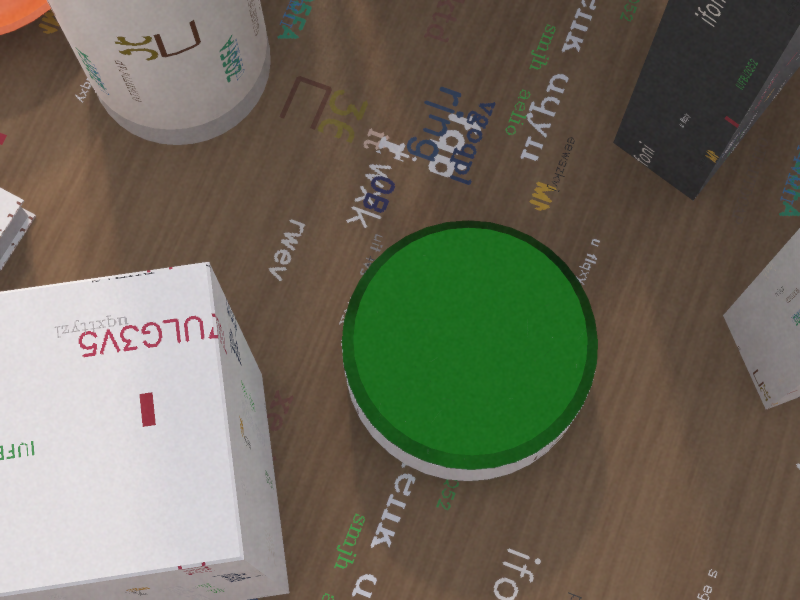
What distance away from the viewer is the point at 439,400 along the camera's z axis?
0.445m

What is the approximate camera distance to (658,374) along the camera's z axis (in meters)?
0.483

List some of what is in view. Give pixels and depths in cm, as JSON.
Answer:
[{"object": "can", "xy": [468, 349], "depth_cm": 44.9}]

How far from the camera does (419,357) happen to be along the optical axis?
449 mm

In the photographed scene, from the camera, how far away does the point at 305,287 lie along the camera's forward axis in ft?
1.613

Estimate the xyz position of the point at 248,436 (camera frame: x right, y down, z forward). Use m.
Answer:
(-0.043, 0.039, 0.393)

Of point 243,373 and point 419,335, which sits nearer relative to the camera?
point 243,373

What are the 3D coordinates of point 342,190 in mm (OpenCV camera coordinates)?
(-21, -40, 501)

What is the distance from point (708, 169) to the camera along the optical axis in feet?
1.543

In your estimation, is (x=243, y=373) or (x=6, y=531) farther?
(x=243, y=373)

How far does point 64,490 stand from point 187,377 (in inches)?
1.59

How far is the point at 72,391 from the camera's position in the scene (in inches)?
13.47

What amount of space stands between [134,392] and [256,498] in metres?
0.063

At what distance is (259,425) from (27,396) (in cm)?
10.9

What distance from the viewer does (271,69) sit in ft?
1.687

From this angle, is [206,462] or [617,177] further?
[617,177]

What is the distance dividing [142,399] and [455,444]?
131mm

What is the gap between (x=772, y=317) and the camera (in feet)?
1.443
